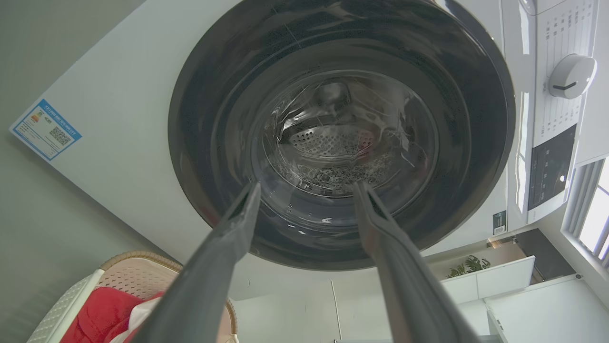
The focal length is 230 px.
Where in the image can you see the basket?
[133, 273]

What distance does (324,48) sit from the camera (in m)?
0.248

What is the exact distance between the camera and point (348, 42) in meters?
0.244
